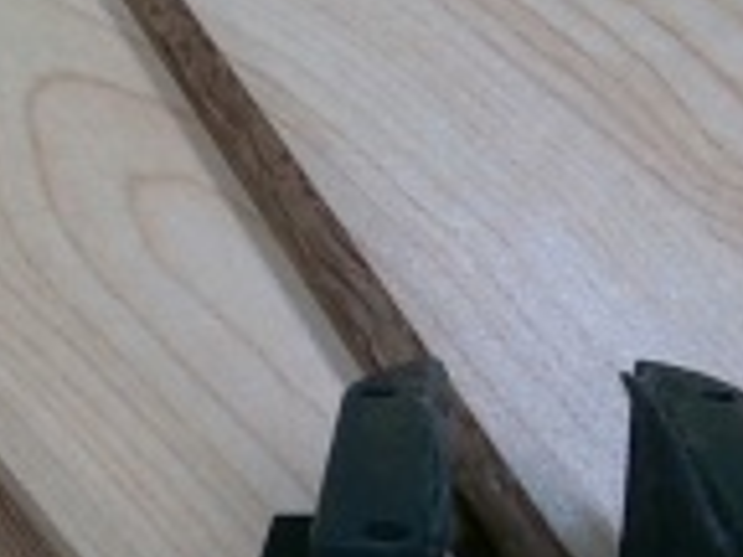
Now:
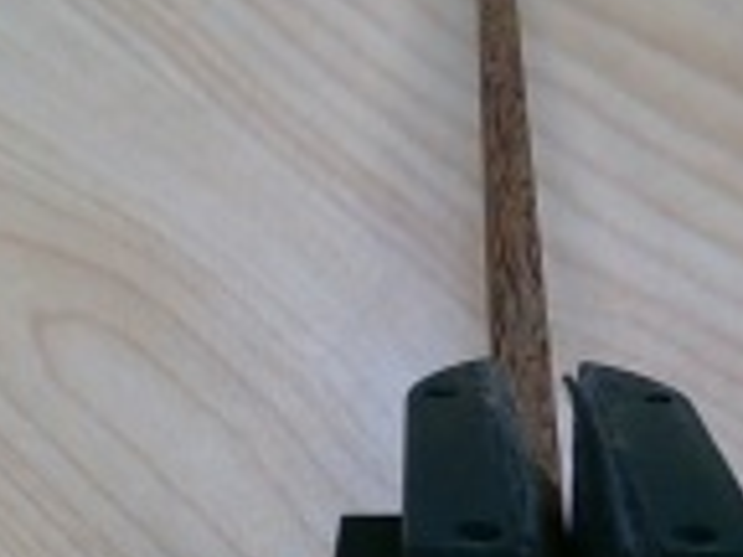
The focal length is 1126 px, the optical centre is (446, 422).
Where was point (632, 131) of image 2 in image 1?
out of view
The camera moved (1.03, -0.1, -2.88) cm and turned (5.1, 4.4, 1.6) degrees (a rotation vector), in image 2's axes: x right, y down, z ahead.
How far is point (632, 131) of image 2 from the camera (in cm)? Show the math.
In image 1: out of view, so can't triangulate
Depth ≈ 19.0 cm
